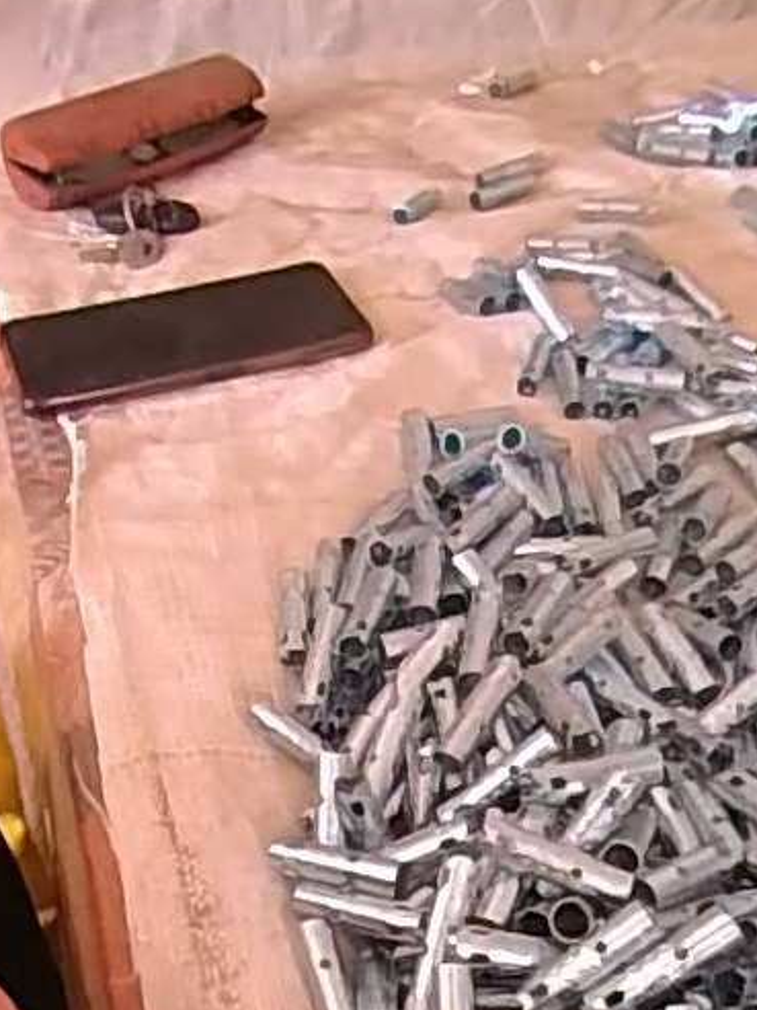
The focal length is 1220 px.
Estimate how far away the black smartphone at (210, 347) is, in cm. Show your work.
Edges: (12, 376), (359, 307)
Physical size parallel to the image plane: about 17.0 cm
Size in pixels = sqrt((359 - 12)^2 + (376 - 307)^2) = 354 px
Distance = focal length * physical size / size in pixels = 1220 * 17.0 / 354 = 58.6 cm
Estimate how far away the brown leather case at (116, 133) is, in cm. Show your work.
Edges: (7, 176), (265, 93)
Physical size parallel to the image plane: about 15.9 cm
Size in pixels = sqrt((265 - 7)^2 + (176 - 93)^2) = 271 px
Distance = focal length * physical size / size in pixels = 1220 * 15.9 / 271 = 71.6 cm
